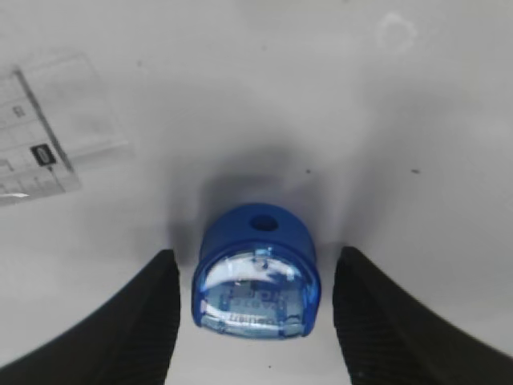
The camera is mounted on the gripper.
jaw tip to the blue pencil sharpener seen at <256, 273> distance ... 1.5 centimeters.
